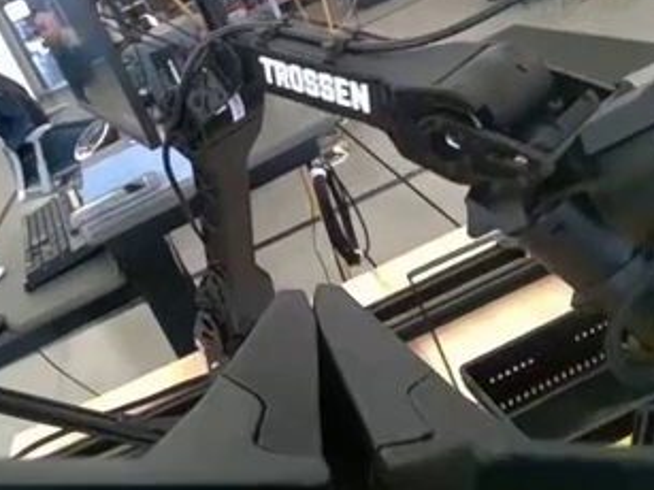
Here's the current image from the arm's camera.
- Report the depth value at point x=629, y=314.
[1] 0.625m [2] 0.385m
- [2] 0.385m
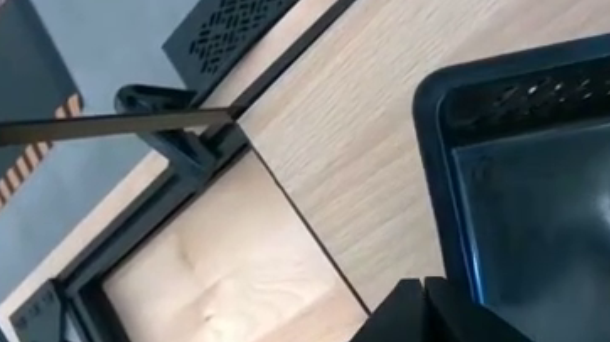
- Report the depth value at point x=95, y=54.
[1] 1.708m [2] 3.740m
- [1] 1.708m
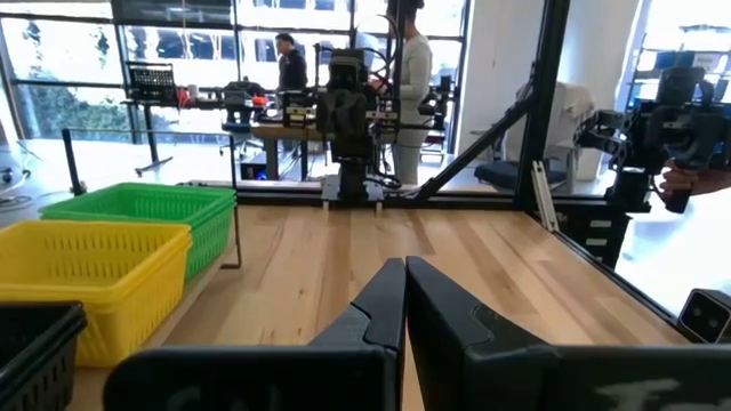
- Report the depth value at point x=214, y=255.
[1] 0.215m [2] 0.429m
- [2] 0.429m
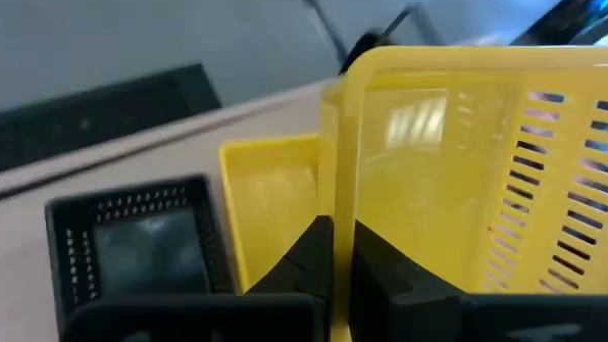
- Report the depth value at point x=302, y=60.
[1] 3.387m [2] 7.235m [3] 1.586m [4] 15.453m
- [3] 1.586m
